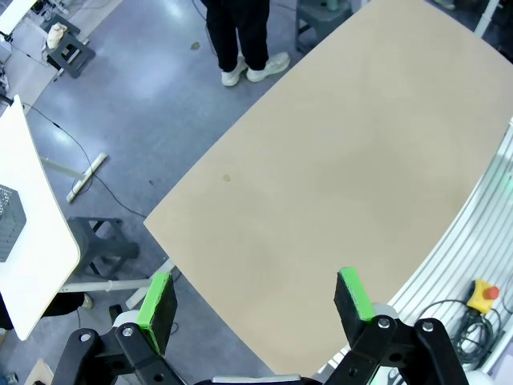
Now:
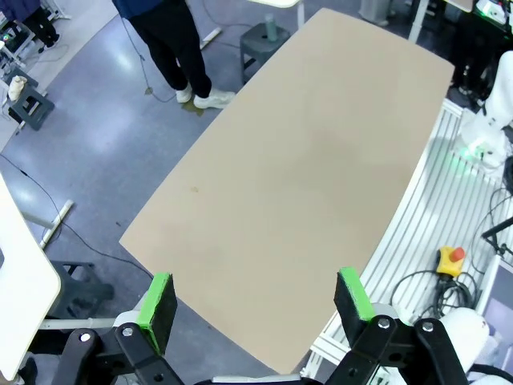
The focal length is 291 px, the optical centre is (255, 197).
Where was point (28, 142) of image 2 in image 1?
[66, 89]
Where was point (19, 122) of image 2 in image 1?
[58, 69]
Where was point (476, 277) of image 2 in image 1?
[503, 316]
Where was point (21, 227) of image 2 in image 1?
[44, 190]
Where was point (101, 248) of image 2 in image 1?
[131, 205]
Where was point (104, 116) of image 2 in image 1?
[146, 69]
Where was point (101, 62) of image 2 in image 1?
[147, 12]
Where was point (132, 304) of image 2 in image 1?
[157, 265]
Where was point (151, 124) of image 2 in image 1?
[194, 82]
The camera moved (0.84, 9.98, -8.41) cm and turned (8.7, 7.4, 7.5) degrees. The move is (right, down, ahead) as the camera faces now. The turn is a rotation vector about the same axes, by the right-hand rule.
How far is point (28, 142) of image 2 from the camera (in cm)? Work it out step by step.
Same point in image 1: (66, 89)
Lens distortion: too large to triangulate
Depth ≈ 227.7 cm
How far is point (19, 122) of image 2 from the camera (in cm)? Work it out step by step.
Same point in image 1: (58, 69)
Lens distortion: too large to triangulate
Depth ≈ 235.4 cm
